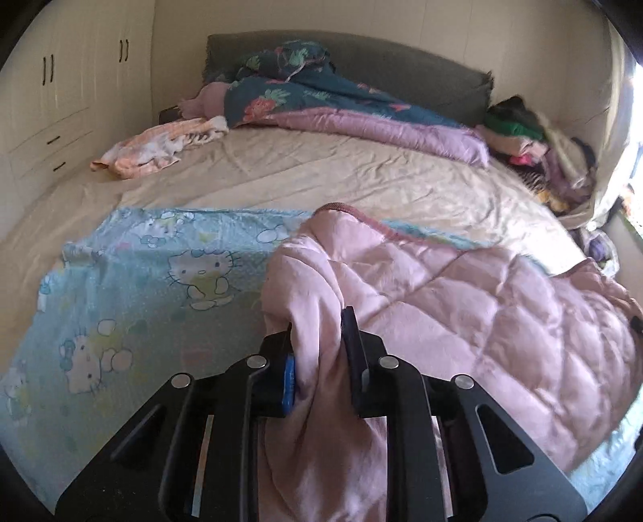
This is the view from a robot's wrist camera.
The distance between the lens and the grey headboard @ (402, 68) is 1.26 m.
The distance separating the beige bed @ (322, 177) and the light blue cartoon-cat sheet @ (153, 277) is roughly 0.43 m.
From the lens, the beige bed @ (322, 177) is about 0.56 m away.
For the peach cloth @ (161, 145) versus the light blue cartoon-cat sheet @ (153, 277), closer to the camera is the light blue cartoon-cat sheet.
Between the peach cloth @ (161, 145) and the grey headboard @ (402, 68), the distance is 1.55 m.
